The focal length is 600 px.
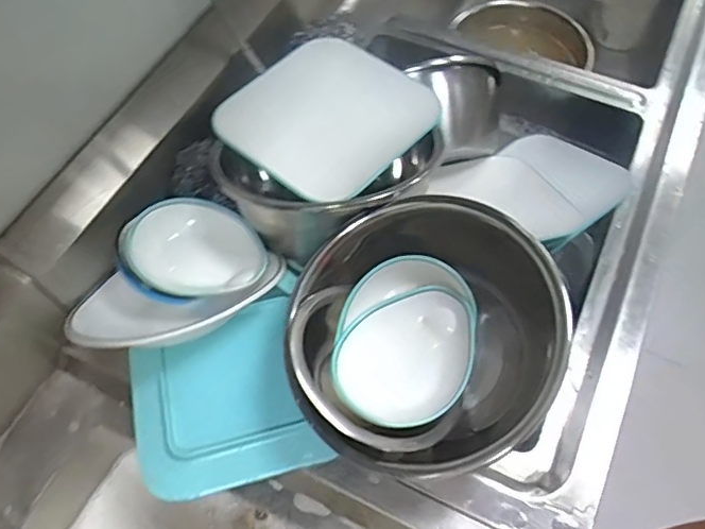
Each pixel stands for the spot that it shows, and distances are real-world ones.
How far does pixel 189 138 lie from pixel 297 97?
15.1cm

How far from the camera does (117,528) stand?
67.1 cm

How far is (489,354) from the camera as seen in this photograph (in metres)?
0.631

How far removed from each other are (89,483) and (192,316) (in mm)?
208

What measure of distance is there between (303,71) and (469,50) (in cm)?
27.8

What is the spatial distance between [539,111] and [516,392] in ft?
1.618

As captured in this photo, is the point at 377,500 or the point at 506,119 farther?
the point at 506,119

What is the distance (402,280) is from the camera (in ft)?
1.921

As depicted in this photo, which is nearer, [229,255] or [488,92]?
[229,255]

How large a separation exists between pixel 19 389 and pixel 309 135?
1.485ft

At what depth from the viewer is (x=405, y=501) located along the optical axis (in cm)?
56.3

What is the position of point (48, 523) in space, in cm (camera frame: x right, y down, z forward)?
(-29.9, 25.5, 60.6)

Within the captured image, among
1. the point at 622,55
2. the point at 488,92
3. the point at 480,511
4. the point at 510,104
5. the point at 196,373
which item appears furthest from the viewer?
the point at 622,55

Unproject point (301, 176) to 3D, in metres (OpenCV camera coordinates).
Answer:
(-0.071, -0.123, 0.840)

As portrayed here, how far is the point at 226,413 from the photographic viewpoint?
590 millimetres

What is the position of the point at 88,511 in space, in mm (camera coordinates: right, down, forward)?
(-292, 274, 680)

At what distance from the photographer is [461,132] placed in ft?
2.647

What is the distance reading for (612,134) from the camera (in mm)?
857

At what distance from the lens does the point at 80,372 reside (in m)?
0.654

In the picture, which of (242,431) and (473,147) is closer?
(242,431)

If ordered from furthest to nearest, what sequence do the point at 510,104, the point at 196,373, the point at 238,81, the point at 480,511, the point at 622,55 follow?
the point at 622,55 > the point at 510,104 > the point at 238,81 > the point at 196,373 > the point at 480,511

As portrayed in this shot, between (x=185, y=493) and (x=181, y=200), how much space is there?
0.985 ft

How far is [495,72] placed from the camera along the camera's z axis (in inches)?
32.17
